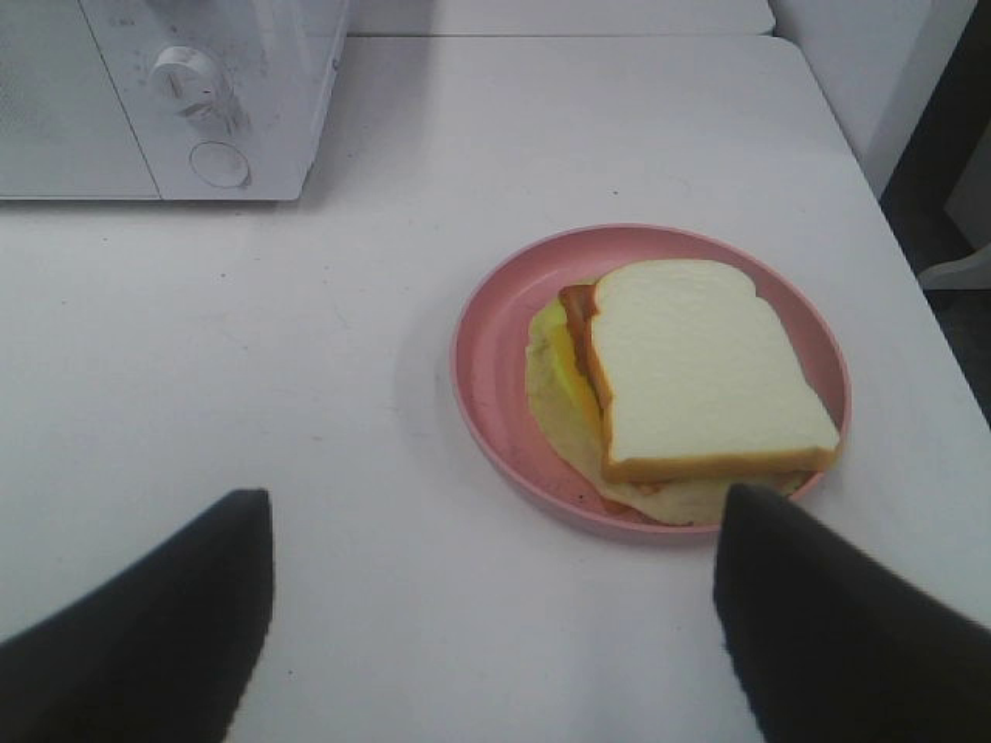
Moving the sandwich over to the pink plate located at [490, 339] requires a horizontal shift in the frame to the left.
Vertical direction in the photo, the round button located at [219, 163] to the pink plate located at [490, 339]: down.
Which way the sandwich moves to reach the round button, left or right in the image: left.
The sandwich is the target; the vertical direction the round button needs to travel in the image is down.
